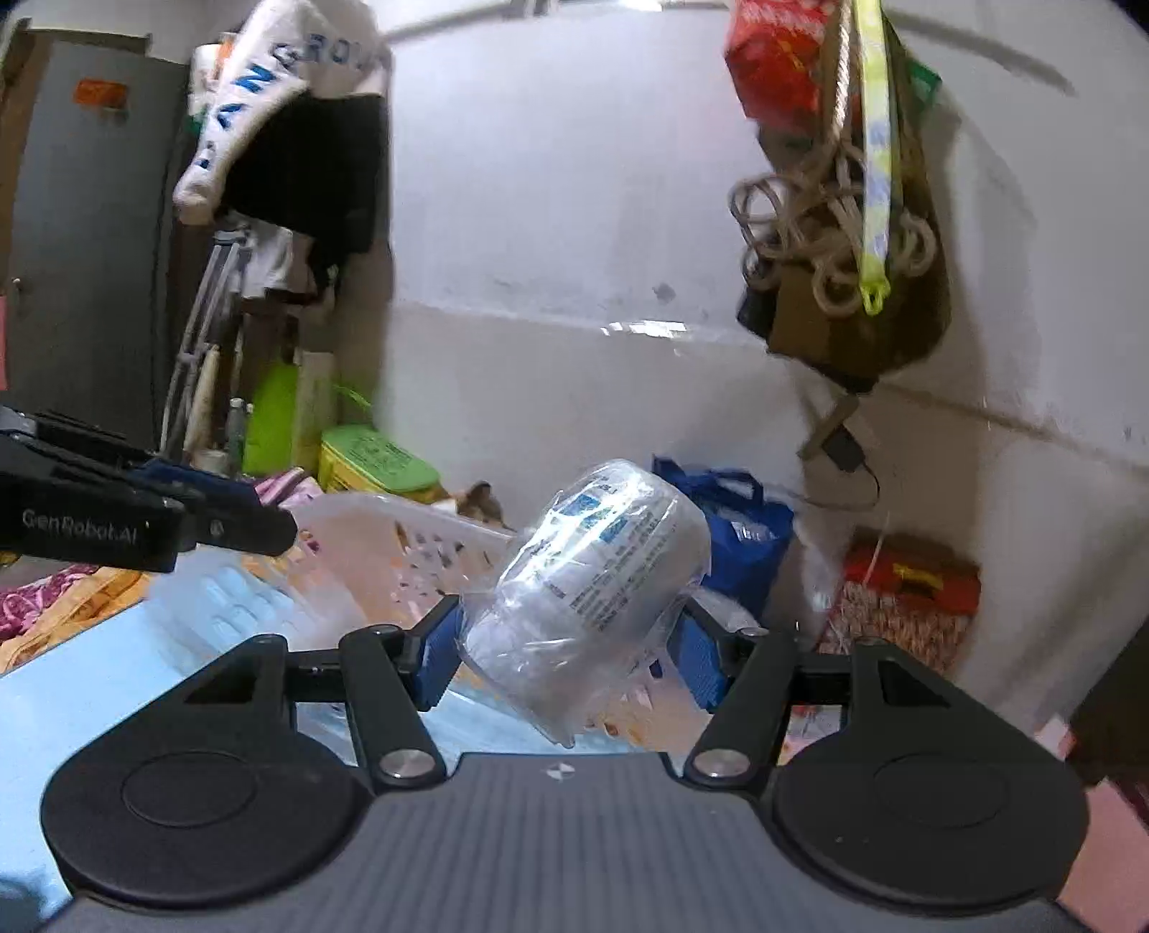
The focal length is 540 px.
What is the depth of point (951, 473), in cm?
71.1
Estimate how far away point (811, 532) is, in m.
0.842
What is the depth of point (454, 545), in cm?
32.8
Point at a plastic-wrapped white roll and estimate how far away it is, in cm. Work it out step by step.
Location: (588, 601)
Edge pixels: (497, 692), (679, 492)
Size in the image = √((679 − 497)² + (692 − 492)²) = 270 px
Physical size ≈ 6.3 cm
Distance = focal length × physical size ÷ size in the image = 540 × 6.3 ÷ 270 = 12.6 cm
